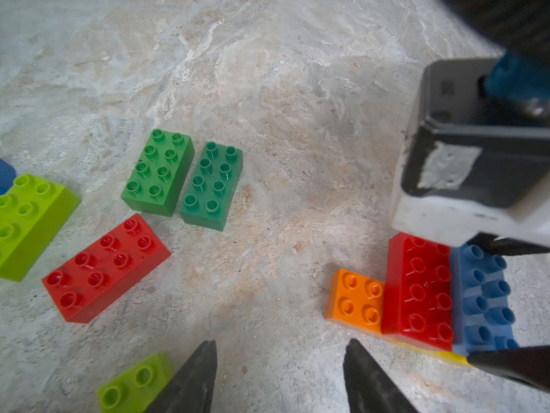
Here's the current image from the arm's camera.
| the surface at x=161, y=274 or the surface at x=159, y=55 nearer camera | the surface at x=161, y=274 |
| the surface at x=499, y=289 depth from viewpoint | 120 mm |
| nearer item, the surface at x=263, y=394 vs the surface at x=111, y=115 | the surface at x=263, y=394 |
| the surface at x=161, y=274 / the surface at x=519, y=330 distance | 262 mm |
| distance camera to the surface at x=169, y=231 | 175 mm |
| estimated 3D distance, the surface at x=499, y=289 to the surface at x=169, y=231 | 210 mm |
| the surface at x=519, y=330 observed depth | 161 mm |
